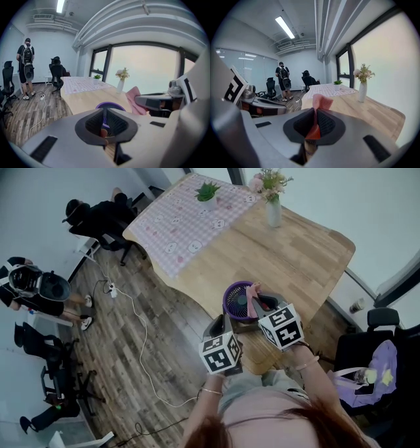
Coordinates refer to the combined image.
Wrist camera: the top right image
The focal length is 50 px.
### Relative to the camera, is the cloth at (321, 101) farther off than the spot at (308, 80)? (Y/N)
N

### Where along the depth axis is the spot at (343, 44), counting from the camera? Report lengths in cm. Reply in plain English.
Judging by eye, the spot at (343, 44) is 104.0 centimeters from the camera.

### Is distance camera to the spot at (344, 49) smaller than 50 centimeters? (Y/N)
N

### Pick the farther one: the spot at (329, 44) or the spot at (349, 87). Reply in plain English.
Of the spot at (329, 44) and the spot at (349, 87), the more remote from the camera is the spot at (329, 44).

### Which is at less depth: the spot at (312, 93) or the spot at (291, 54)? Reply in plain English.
For the spot at (312, 93) versus the spot at (291, 54), closer to the camera is the spot at (312, 93).

